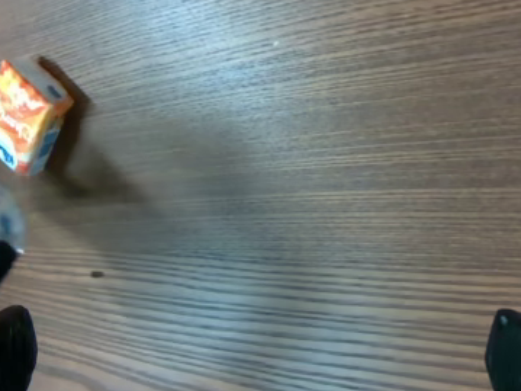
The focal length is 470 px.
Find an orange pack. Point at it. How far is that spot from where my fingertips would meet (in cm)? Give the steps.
Where the fingertips would meet: pixel (260, 330), depth: about 9.5 cm
Orange pack: pixel (31, 101), depth: about 31.7 cm
Ahead = object depth - fingertip depth = 31.7 - 9.5 = 22.2 cm
Right of the fingertips: about -15.5 cm
Down from the fingertips: about -7.3 cm
Total distance = sqrt(ahead^2 + right^2 + down^2) = sqrt(22.2^2 + (-15.5)^2 + (-7.3)^2) = 28.0 cm
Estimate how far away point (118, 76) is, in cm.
31.5
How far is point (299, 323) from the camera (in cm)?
29.4
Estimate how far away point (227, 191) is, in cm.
29.7
